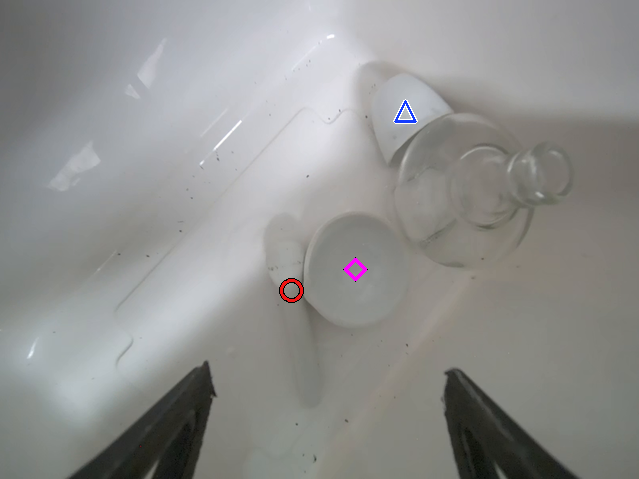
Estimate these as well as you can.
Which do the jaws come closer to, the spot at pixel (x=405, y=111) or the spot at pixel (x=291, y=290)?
the spot at pixel (x=291, y=290)
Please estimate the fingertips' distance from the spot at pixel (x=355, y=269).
7.3 cm
